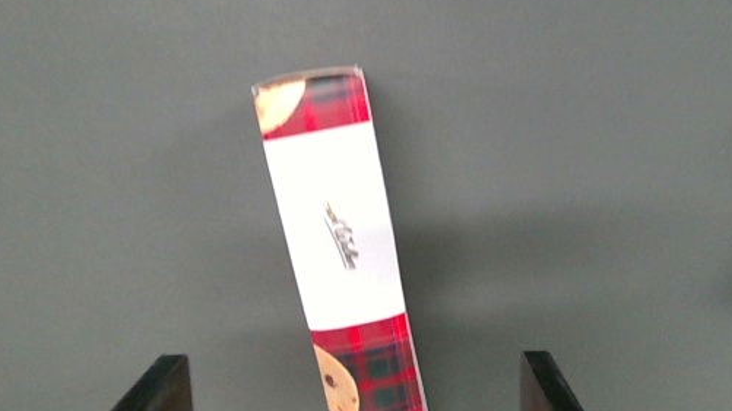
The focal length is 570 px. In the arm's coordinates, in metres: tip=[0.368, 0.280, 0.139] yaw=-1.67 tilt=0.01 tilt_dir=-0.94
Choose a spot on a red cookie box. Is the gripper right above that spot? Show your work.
Red cookie box: pixel (351, 299)
Spot straight below the gripper: (358, 286)
Offset right in the picture ≈ -0.004 m
Offset up in the picture ≈ -0.004 m
Picture right, in the arm's axes = (cos(yaw), sin(yaw)) = (cos(-1.67), sin(-1.67)) = (-0.099, -0.995)
Picture up, in the arm's axes = (-sin(yaw), cos(yaw)) = (0.995, -0.099)
Move = offset right * picture right + offset up * picture up = -0.004 * (-0.099, -0.995) + (-0.004) * (0.995, -0.099) = (-0.004, 0.004) m
New position = tip + move = (0.368, 0.280) + (-0.004, 0.004) = (0.364, 0.284) m
Length of the move = sqrt((-0.004)^2 + 0.004^2) = 0.006 m
Lined up (within 0.02 m)? 0.006 < 0.02, so yes
